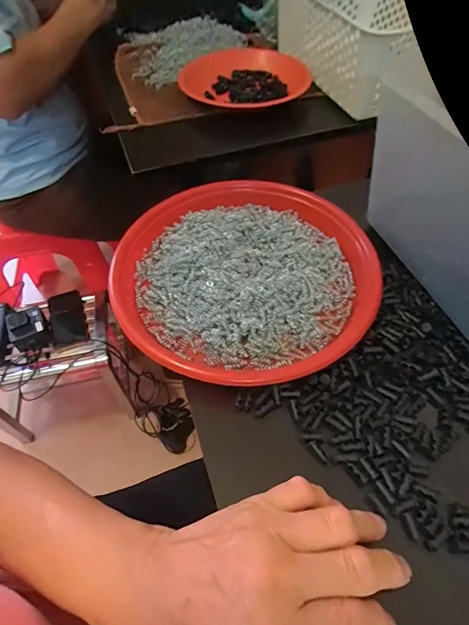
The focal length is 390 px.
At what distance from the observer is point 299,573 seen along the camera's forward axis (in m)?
0.193

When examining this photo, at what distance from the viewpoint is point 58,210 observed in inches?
32.15

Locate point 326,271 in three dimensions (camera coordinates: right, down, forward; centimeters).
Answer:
(8.8, -4.0, 37.2)

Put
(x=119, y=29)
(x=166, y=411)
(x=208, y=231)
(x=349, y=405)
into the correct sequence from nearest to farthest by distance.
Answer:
(x=349, y=405) → (x=208, y=231) → (x=119, y=29) → (x=166, y=411)

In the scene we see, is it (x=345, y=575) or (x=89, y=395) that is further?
(x=89, y=395)

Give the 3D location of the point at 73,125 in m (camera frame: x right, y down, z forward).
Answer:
(-0.333, -0.387, 0.801)

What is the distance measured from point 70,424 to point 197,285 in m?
0.931

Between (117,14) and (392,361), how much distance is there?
2.700 ft

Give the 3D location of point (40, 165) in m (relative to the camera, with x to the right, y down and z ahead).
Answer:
(-0.377, -0.285, 0.752)

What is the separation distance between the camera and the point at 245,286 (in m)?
0.341

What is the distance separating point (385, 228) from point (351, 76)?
27.1cm

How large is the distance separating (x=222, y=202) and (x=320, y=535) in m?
0.331

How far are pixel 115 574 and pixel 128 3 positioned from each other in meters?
0.922

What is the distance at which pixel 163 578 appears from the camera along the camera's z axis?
20.0 centimetres

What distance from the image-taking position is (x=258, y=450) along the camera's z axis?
295mm

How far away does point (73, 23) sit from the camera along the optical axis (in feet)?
2.129

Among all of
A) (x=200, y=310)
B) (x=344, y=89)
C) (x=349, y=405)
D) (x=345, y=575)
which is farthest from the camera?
(x=344, y=89)

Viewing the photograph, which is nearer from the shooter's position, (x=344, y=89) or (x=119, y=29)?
(x=344, y=89)

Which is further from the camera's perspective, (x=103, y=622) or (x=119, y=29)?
(x=119, y=29)

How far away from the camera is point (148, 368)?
3.745 feet

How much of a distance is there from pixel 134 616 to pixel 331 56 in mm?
662

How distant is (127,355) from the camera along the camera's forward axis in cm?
117.8

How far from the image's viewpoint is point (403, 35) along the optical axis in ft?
1.584
